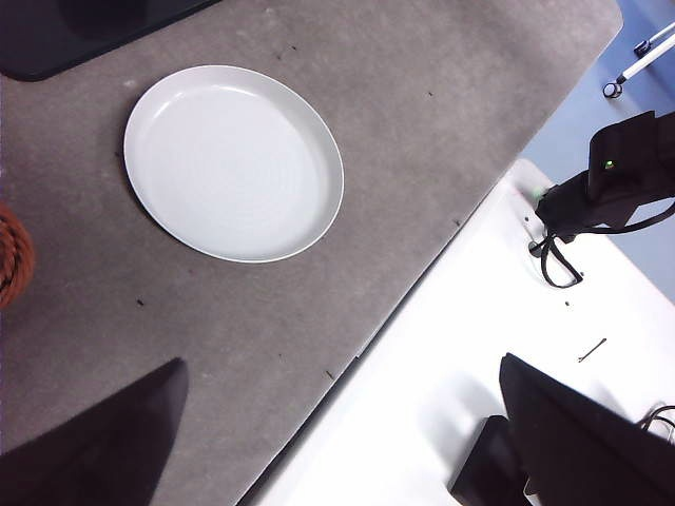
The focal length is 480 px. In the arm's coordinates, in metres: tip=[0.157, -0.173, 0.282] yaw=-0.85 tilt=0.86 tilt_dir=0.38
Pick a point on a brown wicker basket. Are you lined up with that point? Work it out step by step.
Brown wicker basket: pixel (17, 253)
Spot straight below the gripper: (217, 440)
Gap right in the image: about -0.133 m
Gap up in the image: about 0.094 m
Image right, in the arm's axes = (cos(yaw), sin(yaw)) = (cos(-0.85), sin(-0.85)) = (0.660, -0.751)
Image up, in the arm's axes = (-sin(yaw), cos(yaw)) = (0.751, 0.660)
Move = gap right * image right + gap up * image up = -0.133 * (0.660, -0.751) + 0.094 * (0.751, 0.660) = (-0.017, 0.162) m
Target = tip + move = (0.157, -0.173) + (-0.017, 0.162) = (0.140, -0.011) m
Distance to move = sqrt((-0.017)^2 + 0.162^2) = 0.163 m
Lined up (within 0.02 m)? 0.163 >= 0.02, so no
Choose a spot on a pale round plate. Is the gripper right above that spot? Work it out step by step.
Pale round plate: pixel (233, 160)
Spot straight below the gripper: (217, 440)
Gap right in the image: about -0.013 m, ignoring height (the point only appears right of the landing spot because of the viewpoint)
Gap up in the image: about 0.228 m
Image right, in the arm's axes = (cos(yaw), sin(yaw)) = (cos(-0.85), sin(-0.85)) = (0.660, -0.751)
Image up, in the arm's axes = (-sin(yaw), cos(yaw)) = (0.751, 0.660)
Move = gap right * image right + gap up * image up = -0.013 * (0.660, -0.751) + 0.228 * (0.751, 0.660) = (0.163, 0.160) m
Target = tip + move = (0.157, -0.173) + (0.163, 0.160) = (0.320, -0.013) m
Distance to move = sqrt(0.163^2 + 0.160^2) = 0.228 m
Lined up (within 0.02 m)? 0.228 >= 0.02, so no
